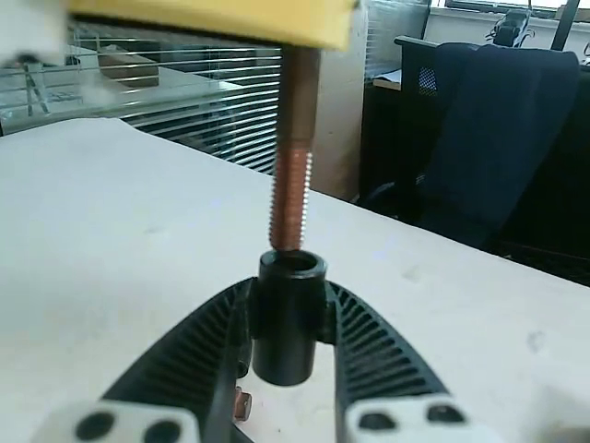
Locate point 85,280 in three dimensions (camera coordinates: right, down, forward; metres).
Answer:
(-0.177, 0.047, 0.339)

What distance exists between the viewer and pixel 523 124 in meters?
0.457

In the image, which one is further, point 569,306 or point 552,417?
point 569,306

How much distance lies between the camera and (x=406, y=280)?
39.0 cm

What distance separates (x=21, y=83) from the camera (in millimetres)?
705

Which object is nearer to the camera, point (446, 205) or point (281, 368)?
point (281, 368)

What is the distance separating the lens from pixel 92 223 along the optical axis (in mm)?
413

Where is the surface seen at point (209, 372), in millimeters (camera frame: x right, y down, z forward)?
(-20, 32, 89)

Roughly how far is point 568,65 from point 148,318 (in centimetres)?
47.0

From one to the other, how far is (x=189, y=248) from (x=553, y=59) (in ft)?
1.375

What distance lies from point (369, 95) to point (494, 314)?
1292 mm

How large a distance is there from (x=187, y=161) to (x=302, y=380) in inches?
19.70

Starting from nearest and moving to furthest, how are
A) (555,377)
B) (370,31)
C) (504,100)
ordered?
(555,377) → (504,100) → (370,31)

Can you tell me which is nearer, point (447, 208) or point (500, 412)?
point (500, 412)

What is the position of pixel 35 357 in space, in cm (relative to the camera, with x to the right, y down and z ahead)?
(-17.3, 8.7, 26.8)

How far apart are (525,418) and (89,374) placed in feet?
0.916

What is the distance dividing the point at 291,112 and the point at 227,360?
61 mm

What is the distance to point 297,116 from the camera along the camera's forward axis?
103mm

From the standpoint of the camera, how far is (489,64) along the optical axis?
46.6 cm

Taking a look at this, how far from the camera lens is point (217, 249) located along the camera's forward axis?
39.9cm

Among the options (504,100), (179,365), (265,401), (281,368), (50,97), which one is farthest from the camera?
(50,97)

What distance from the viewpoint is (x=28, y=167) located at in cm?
50.6

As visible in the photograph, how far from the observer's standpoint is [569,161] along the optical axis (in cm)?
53.6
